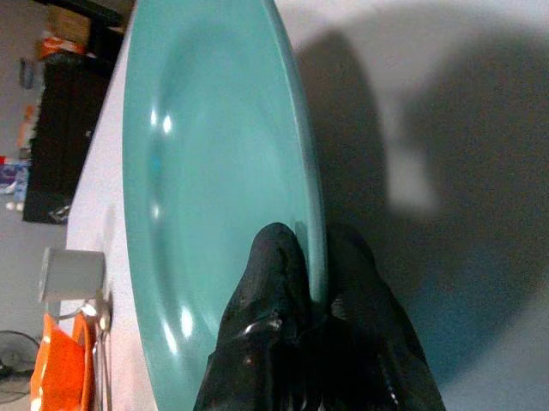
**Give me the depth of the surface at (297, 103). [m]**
It's roughly 0.067 m from the lens.

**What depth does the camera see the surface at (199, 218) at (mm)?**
About 183 mm.

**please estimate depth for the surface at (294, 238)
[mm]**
The camera is 82 mm from the surface at (294, 238).

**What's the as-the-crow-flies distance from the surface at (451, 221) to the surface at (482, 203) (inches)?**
Best guess: 0.4 in.

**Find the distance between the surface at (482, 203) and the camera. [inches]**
It's 3.7 in away.

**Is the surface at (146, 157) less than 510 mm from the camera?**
yes

